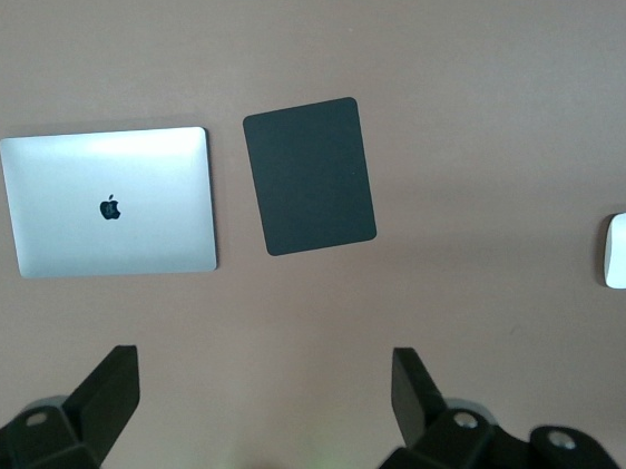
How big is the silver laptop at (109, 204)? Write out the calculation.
Actual span ≈ 30.3 cm
Edges: (10, 210), (210, 198)
Span in the image = √((210 − 10)² + (210 − 198)²) = 200 px
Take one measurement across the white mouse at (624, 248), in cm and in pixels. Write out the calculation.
Actual span ≈ 11.1 cm
Edges: (624, 213), (624, 287)
Span in the image = 287 − 213 = 74 px
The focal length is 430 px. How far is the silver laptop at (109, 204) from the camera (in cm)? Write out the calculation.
Distance from the camera = focal length × actual span ÷ span in the image = 430 × 30.3 ÷ 200 = 65.1 cm
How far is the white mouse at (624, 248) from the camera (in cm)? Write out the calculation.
Distance from the camera = focal length × actual span ÷ span in the image = 430 × 11.1 ÷ 74 = 64.5 cm
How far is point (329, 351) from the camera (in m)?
0.669
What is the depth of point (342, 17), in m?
0.592
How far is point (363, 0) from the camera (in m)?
0.588
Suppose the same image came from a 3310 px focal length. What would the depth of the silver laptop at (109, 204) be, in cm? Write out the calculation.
Distance from the camera = focal length × actual span ÷ span in the image = 3310 × 30.3 ÷ 200 = 501.5 cm
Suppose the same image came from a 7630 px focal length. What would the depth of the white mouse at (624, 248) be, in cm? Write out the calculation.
Distance from the camera = focal length × actual span ÷ span in the image = 7630 × 11.1 ÷ 74 = 1144.5 cm
